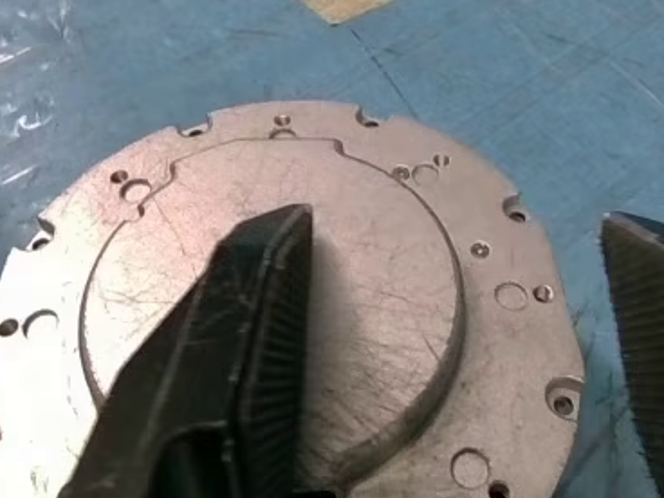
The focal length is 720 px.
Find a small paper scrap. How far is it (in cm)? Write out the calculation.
Location: (336, 4)
Opposite edges: (306, 6), (393, 0)
Size in pixels = sqrt((393 - 306)^2 + (6 - 0)^2) = 87 px
Physical size: about 2.8 cm
Distance from the camera = focal length * physical size / size in pixels = 720 * 2.8 / 87 = 23.2 cm
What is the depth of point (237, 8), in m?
0.23
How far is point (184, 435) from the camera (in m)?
0.06
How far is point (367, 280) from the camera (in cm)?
10.5
